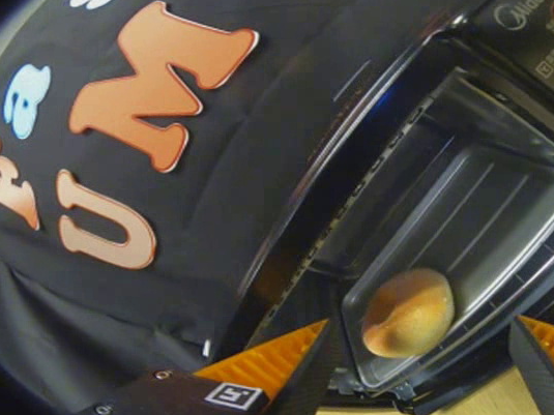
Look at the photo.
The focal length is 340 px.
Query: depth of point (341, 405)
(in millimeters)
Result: Somewhere near 264 millimeters.
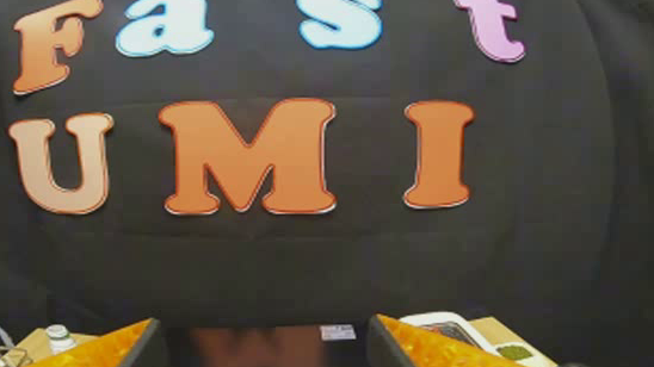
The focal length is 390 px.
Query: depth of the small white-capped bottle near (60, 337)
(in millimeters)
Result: Somewhere near 537 millimeters.
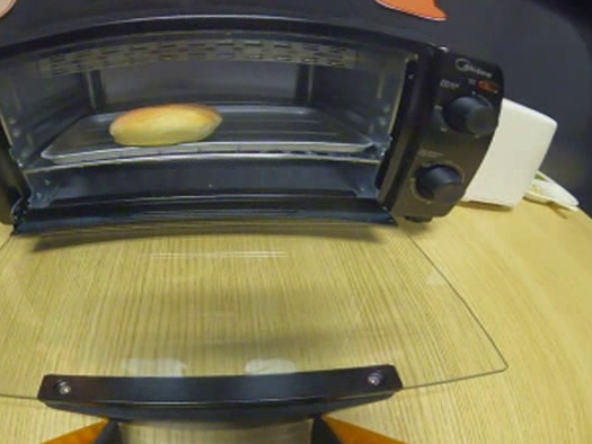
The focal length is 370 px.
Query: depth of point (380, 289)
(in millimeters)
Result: Somewhere near 268 millimeters.
